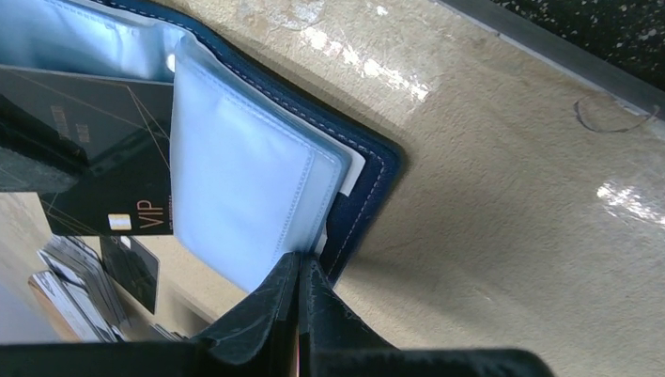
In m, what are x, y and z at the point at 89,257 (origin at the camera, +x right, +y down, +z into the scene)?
(-0.180, 0.051, 0.291)

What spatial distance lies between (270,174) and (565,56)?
82 millimetres

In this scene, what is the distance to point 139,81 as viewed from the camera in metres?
0.125

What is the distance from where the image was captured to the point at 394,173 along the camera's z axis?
0.108m

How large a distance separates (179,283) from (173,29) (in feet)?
0.531

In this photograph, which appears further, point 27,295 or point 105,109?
point 27,295

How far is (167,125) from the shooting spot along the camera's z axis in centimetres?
13.6

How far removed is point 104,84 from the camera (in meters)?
0.125

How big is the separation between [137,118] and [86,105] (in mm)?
16

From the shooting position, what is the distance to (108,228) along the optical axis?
0.554 ft

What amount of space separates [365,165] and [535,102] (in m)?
0.043

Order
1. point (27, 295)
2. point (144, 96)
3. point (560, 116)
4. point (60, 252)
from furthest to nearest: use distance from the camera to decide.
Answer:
point (27, 295) > point (60, 252) > point (144, 96) > point (560, 116)

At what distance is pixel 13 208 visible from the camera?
0.347 meters

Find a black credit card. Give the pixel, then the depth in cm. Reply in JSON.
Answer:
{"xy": [106, 187], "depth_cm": 15.3}

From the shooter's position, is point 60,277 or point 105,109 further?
point 60,277

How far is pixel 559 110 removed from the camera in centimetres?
8.3

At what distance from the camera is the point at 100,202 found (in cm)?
15.8

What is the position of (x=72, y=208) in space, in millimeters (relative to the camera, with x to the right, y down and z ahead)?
(-104, 8, 157)
